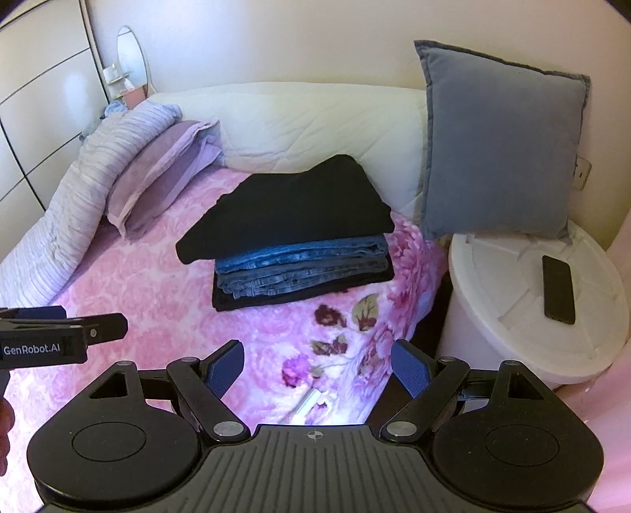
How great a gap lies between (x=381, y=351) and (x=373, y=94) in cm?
55.2

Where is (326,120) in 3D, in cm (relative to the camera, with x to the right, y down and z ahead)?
(1.7, -36.7, 64.0)

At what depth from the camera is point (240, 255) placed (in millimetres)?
490

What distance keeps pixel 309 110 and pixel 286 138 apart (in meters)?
0.106

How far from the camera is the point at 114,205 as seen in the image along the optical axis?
67.2cm

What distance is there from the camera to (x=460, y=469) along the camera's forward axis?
0.139ft

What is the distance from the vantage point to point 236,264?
49.7 cm

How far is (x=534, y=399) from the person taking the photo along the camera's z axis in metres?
0.063

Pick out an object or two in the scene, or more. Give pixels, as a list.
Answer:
- grey cushion [501,146]

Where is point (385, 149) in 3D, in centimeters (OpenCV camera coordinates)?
(14.2, -26.3, 57.6)

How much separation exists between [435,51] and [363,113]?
250 millimetres

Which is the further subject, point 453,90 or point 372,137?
point 372,137

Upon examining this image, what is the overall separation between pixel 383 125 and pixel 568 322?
1.791 feet

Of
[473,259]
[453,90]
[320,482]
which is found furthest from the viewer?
[473,259]

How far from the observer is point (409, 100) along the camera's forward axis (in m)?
0.525

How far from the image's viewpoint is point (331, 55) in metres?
0.604

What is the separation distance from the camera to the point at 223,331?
476 millimetres

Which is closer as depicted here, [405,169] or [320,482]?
[320,482]
